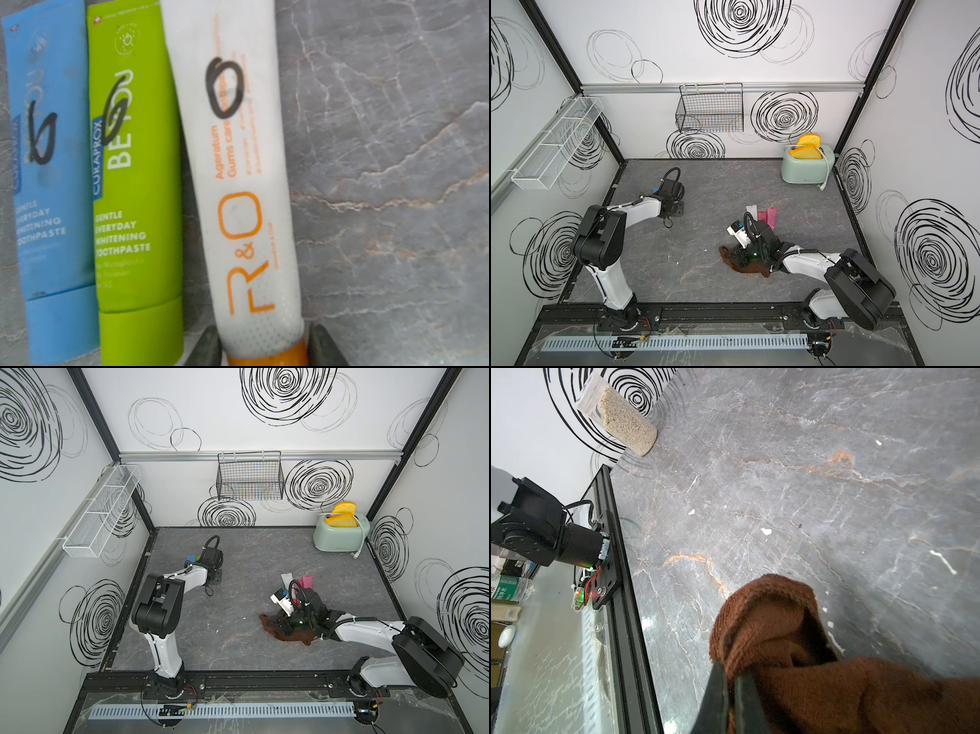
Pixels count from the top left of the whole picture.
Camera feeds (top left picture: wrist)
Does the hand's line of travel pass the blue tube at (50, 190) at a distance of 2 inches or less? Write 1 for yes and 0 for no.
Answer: 0
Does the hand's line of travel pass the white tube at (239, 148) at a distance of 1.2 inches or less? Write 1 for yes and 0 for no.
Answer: 0
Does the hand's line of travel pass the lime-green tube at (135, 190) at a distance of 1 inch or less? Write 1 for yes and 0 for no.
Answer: 0
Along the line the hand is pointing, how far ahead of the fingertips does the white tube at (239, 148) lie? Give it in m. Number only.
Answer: 0.021
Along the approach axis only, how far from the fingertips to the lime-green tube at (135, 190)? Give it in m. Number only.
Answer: 0.026
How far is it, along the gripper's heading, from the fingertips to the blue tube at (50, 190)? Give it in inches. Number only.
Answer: 1.2
